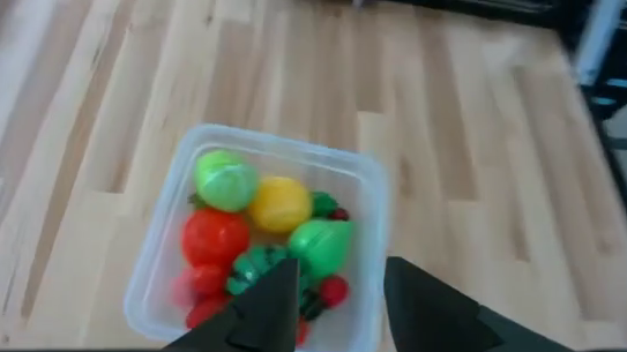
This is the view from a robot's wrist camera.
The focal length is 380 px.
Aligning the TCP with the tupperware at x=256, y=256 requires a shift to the left.
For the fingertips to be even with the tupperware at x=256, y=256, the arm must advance 6 inches.
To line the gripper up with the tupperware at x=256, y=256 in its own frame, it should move 2 inches left and 3 inches down.
